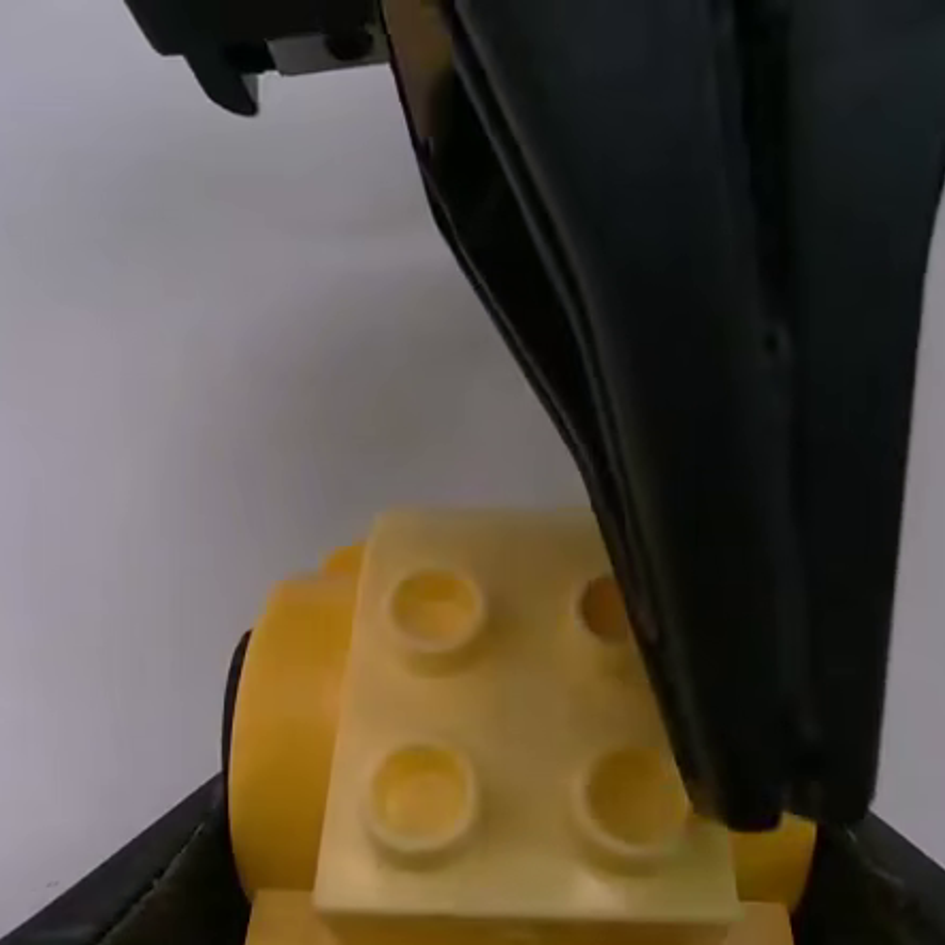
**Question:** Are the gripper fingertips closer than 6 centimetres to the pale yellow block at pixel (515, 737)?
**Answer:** Yes.

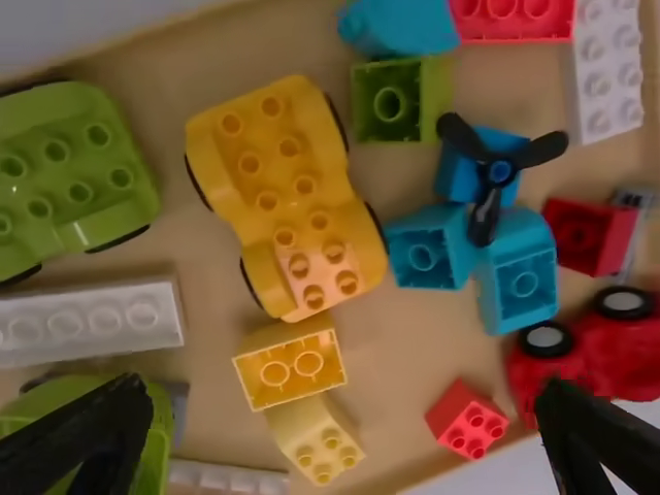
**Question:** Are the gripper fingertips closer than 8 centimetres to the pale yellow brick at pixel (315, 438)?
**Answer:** No.

